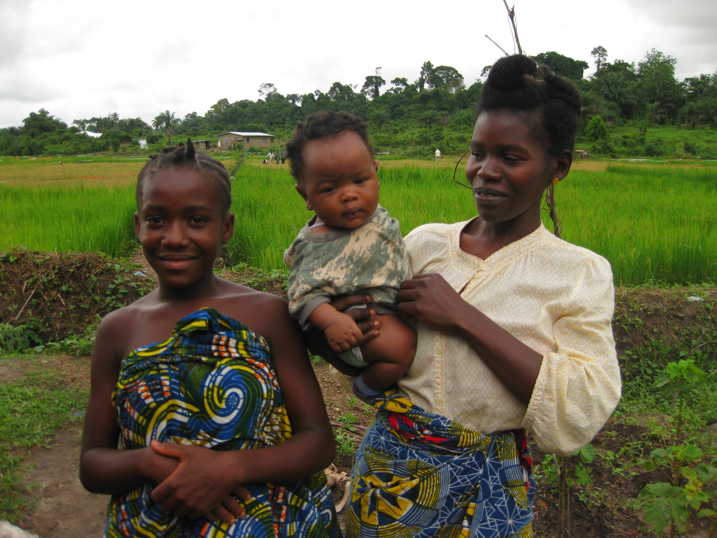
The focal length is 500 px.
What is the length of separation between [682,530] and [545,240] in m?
1.10

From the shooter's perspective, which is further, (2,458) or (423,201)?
(423,201)

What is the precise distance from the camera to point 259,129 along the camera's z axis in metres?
48.1

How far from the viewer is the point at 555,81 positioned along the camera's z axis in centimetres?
133

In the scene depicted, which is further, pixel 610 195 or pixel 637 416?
pixel 610 195

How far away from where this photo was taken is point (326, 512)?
131cm

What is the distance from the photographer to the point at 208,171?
50.8 inches

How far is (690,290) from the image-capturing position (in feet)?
13.2

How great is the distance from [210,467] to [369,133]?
3.17ft

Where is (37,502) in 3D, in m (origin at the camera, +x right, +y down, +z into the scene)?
(-1.24, 0.91, 1.95)

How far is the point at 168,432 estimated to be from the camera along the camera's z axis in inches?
44.3

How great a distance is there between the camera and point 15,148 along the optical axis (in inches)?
1299

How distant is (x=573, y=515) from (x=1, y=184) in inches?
472

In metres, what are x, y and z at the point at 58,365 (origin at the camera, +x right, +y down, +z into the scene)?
(-1.95, 0.62, 3.25)

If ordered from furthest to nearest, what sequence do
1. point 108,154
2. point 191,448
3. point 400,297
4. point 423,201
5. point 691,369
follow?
1. point 108,154
2. point 423,201
3. point 691,369
4. point 400,297
5. point 191,448

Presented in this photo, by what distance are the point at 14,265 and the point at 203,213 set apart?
13.9 feet

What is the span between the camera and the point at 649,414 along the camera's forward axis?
3.08m

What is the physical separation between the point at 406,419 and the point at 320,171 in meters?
0.67

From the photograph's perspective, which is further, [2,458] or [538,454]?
[538,454]

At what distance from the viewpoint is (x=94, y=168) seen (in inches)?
657

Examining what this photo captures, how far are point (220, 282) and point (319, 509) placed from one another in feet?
2.14

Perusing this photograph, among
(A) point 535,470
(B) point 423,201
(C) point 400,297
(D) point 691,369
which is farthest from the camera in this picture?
(B) point 423,201

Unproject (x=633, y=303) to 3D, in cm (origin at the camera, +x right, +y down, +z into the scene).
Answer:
(206, 26, 377)
